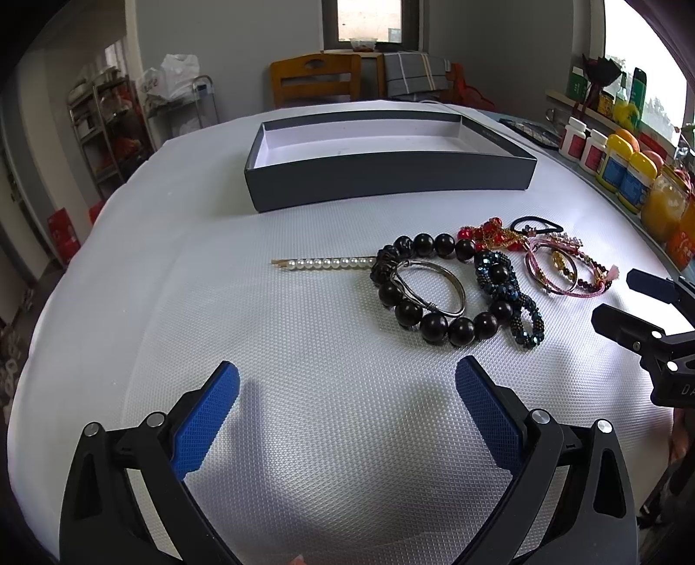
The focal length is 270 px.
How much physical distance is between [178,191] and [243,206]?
0.422 feet

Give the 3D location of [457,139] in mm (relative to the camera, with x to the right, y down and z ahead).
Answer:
(167, -226, 339)

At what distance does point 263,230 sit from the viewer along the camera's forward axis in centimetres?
19.8

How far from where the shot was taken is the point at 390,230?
19.2 cm

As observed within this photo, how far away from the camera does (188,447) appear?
6.1 cm

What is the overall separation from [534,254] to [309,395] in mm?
191

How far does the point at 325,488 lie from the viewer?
0.088 meters

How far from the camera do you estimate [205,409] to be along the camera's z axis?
7.7 centimetres

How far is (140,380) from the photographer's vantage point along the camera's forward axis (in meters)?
0.116

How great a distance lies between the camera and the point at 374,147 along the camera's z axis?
0.299 meters

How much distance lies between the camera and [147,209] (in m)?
0.247

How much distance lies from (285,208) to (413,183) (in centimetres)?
11.5

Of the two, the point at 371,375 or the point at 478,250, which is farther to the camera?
the point at 478,250

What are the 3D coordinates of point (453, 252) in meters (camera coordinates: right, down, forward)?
(0.074, -0.024, 0.175)

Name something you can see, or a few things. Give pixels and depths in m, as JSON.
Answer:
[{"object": "counter", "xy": [304, 435], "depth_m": 0.104}]

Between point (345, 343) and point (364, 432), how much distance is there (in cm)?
4.6

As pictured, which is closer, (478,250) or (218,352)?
(218,352)
